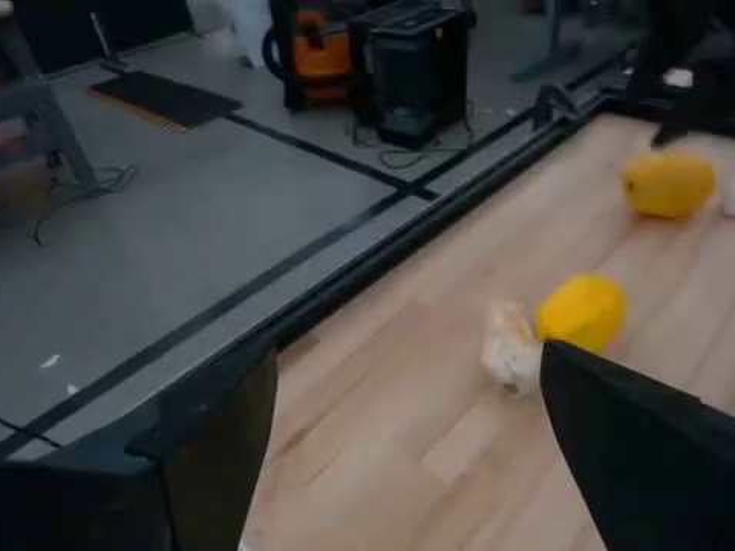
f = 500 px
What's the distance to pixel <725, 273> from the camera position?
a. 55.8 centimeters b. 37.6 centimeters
b

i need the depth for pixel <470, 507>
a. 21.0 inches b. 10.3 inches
b

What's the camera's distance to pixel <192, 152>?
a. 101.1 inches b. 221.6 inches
a

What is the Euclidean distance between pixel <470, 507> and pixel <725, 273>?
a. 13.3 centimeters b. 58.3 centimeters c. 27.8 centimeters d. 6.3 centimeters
c

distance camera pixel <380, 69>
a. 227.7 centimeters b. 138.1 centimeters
a

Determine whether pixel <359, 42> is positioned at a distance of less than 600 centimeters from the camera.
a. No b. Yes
b

